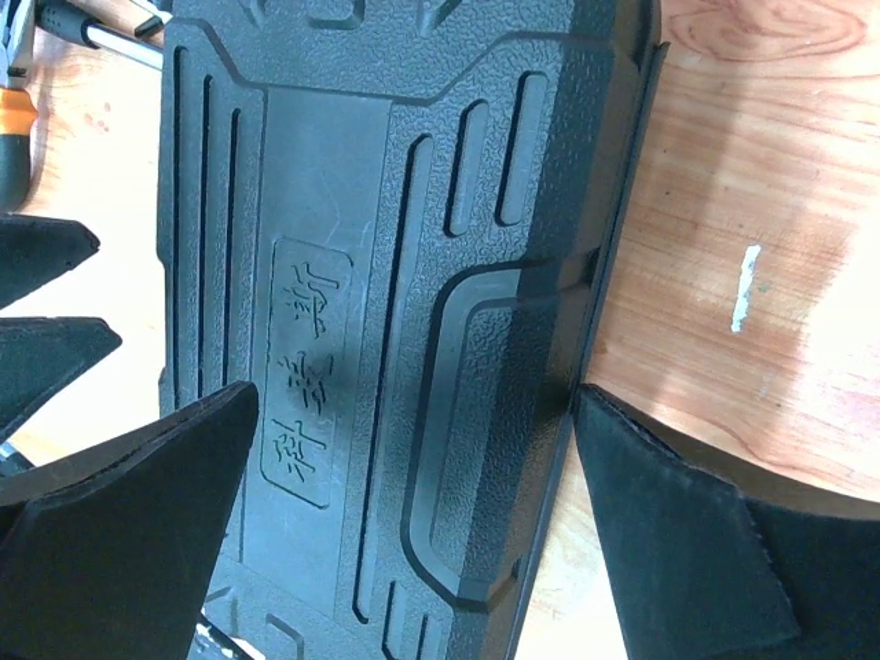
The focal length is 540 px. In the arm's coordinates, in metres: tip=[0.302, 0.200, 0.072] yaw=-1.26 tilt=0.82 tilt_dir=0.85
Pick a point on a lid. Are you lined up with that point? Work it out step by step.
Lid: at (385, 277)
Where the gripper would land if lowered straight down: (413, 396)
Error right in the picture: about -0.003 m
Error up in the picture: about 0.033 m
Picture right, in the arm's axes = (cos(yaw), sin(yaw)) = (cos(-1.26), sin(-1.26)) = (0.306, -0.952)
Picture up, in the arm's axes = (-sin(yaw), cos(yaw)) = (0.952, 0.306)
Move = error right * picture right + error up * picture up = -0.003 * (0.306, -0.952) + 0.033 * (0.952, 0.306) = (0.030, 0.013) m
New position = tip + move = (0.302, 0.200) + (0.030, 0.013) = (0.332, 0.213) m
Length of the move = sqrt(0.030^2 + 0.013^2) = 0.033 m
Lined up (within 0.02 m)? 0.033 >= 0.02, so no
